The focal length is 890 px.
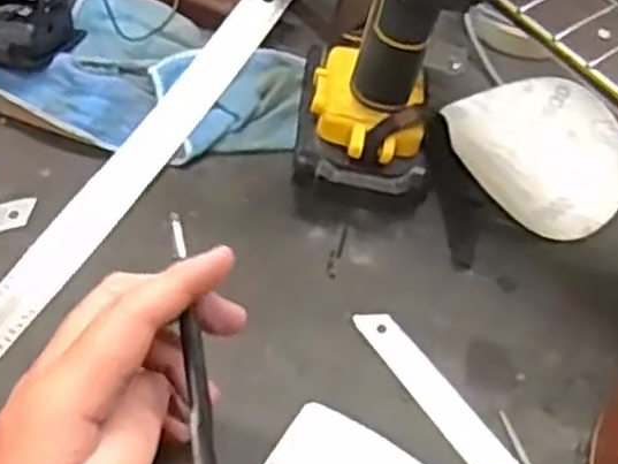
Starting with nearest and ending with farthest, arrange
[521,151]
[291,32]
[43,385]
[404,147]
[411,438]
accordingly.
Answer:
[43,385] < [411,438] < [404,147] < [521,151] < [291,32]

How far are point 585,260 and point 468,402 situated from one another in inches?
4.32

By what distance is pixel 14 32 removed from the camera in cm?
52.6

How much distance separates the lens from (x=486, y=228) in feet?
1.665

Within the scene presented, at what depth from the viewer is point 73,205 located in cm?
49.8

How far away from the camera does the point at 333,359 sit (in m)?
0.455

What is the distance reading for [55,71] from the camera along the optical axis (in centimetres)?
52.9

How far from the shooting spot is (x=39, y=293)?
0.464 meters

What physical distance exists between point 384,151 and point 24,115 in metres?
0.215

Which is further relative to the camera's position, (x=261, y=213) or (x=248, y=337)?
(x=261, y=213)

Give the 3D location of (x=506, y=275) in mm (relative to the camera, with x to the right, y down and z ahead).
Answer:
(108, 24, 488)

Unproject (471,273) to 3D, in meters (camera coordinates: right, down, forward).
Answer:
(0.089, 0.023, 0.489)

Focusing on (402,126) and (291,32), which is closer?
(402,126)

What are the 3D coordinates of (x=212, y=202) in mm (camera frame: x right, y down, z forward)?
(-55, -17, 510)

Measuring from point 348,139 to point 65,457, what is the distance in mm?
231

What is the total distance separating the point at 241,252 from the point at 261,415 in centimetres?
9.5

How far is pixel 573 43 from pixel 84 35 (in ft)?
1.023

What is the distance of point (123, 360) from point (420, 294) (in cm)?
19.0

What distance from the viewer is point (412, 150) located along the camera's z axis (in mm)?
489

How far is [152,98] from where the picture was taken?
0.539 meters

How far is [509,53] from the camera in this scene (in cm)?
59.5

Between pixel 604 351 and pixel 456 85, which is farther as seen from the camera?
pixel 456 85

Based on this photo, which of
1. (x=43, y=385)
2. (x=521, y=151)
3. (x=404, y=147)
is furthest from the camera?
(x=521, y=151)
